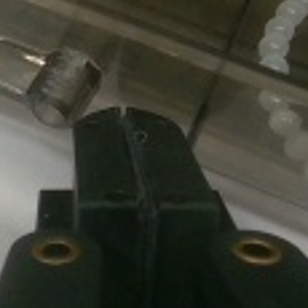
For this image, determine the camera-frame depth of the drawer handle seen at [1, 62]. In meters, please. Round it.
Roughly 0.10 meters.
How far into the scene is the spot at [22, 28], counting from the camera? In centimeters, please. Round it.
The spot at [22, 28] sits about 9 centimeters away.
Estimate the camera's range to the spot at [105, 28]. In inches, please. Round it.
Estimated at 4 inches.
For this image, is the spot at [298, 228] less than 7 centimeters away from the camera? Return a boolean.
false
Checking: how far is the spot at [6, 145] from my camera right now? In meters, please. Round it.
Somewhere near 0.15 meters.
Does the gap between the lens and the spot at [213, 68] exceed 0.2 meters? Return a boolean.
false
